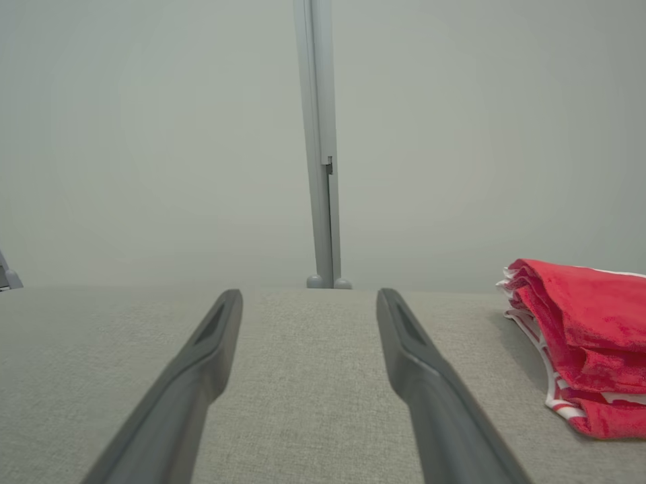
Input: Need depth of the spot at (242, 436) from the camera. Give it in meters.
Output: About 0.214 meters.
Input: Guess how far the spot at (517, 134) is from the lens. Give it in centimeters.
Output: About 60.1 centimeters.
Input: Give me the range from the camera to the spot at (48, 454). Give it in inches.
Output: About 8.1 inches.
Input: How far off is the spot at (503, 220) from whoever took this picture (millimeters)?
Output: About 653 millimeters.
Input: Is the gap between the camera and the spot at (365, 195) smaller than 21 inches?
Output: No.
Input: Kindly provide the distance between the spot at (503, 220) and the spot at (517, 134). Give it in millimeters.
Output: About 154 millimeters.
